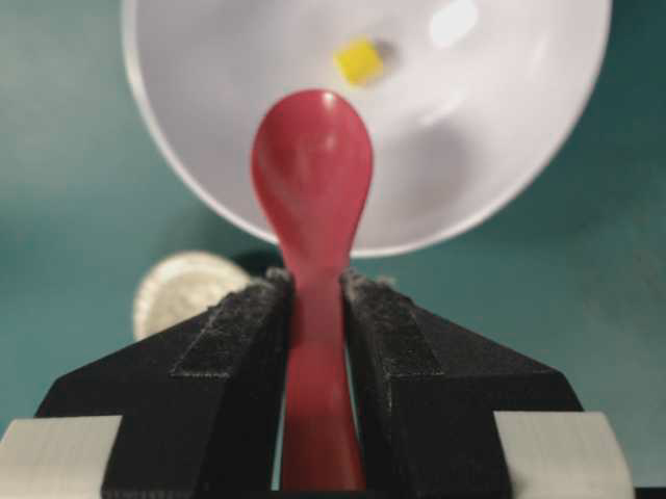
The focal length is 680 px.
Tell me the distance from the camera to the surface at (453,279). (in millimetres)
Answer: 289 millimetres
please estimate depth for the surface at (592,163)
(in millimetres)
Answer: 266 millimetres
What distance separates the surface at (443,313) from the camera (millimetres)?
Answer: 293 millimetres
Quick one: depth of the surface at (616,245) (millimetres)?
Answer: 272 millimetres
